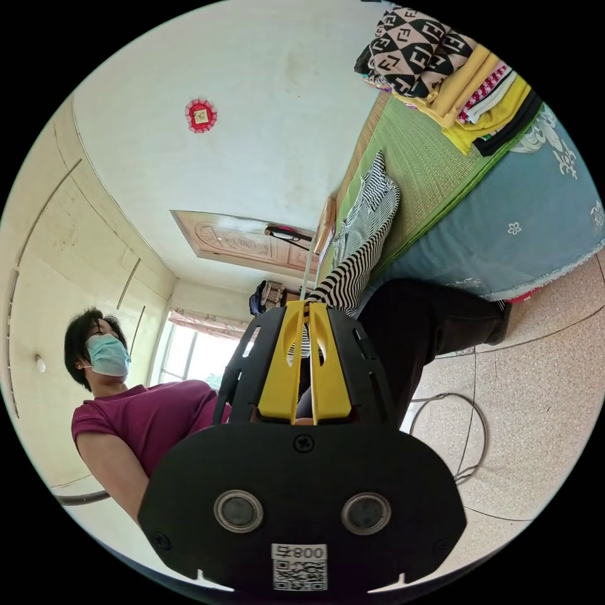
the surface at <187, 185> or the surface at <147, 290> nearer to camera
The surface at <187, 185>.

Looking at this photo, what's the depth of the surface at <193, 240>?
7.5 ft.

what depth is the surface at <198, 268> at
9.9 ft.

